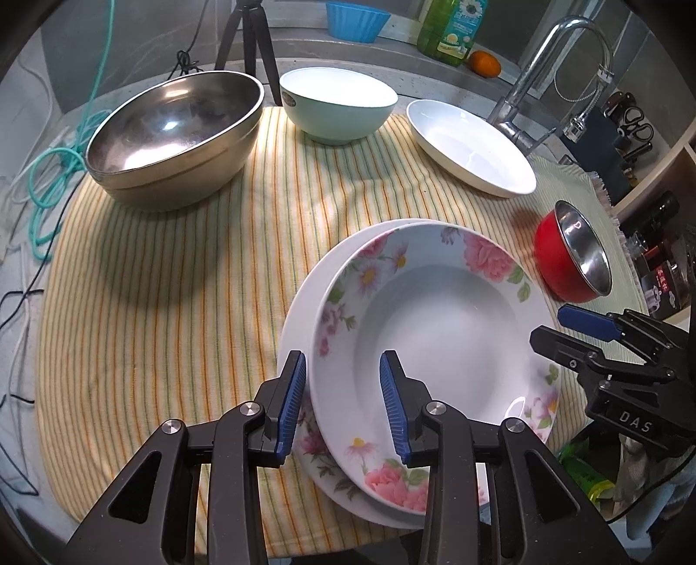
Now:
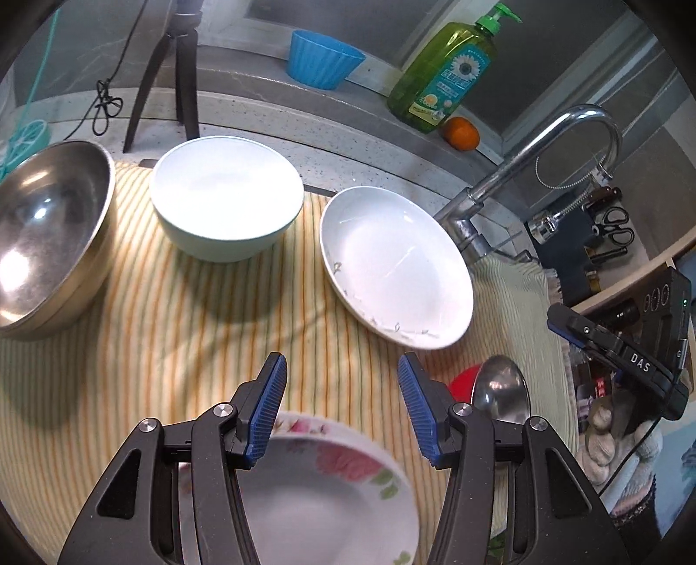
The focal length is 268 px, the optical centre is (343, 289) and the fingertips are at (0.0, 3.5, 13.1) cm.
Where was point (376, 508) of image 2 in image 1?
[517, 310]
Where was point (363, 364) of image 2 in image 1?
[468, 209]
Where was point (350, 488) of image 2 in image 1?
[492, 288]
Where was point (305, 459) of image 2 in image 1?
[455, 252]
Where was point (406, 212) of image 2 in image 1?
[463, 116]
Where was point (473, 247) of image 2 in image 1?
[521, 142]
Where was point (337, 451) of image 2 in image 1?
[478, 242]
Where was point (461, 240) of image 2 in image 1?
[510, 136]
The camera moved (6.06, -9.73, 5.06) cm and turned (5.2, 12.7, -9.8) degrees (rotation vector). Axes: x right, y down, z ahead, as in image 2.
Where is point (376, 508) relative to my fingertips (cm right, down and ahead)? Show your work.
In image 1: (517, 310)
Lens distortion: too large to triangulate
Depth by eye ≈ 14.0 cm
Right of the camera ≈ 2.4 cm
Down from the camera ≈ 15.4 cm
From the fingertips = (right, down, depth) - fingertips = (2.4, 15.4, 14.0) - (0.0, 3.5, 13.1) = (2.4, 11.9, 0.9) cm
Between the fingers? no
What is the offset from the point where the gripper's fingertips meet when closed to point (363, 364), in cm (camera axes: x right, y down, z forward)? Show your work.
In image 1: (468, 209)
Lens distortion: too large to triangulate
Depth by eye ≈ 20.7 cm
Right of the camera ≈ 1.6 cm
Down from the camera ≈ 6.0 cm
From the fingertips = (right, down, depth) - fingertips = (1.6, 6.0, 20.7) - (0.0, 3.5, 13.1) = (1.6, 2.5, 7.6) cm
Between the fingers? no
